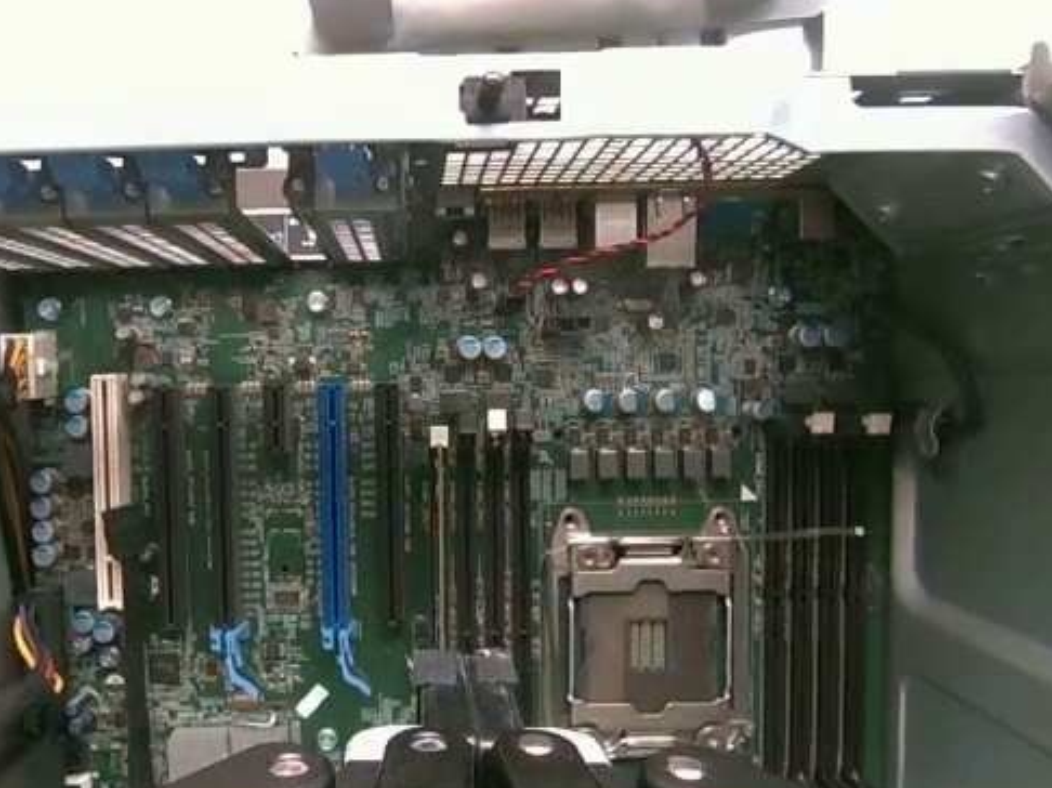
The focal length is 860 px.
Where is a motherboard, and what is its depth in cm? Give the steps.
Pixel: (310, 475)
Opposite edges: (30, 514), (869, 484)
Span in the image = √((869 − 30)² + (514 − 484)²) = 840 px
Real span ≈ 31.3 cm
Distance = focal length × real span ÷ span in the image = 860 × 31.3 ÷ 840 = 32.0 cm
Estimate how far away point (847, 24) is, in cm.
32.6
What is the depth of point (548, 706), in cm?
32.0
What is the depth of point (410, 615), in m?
0.322
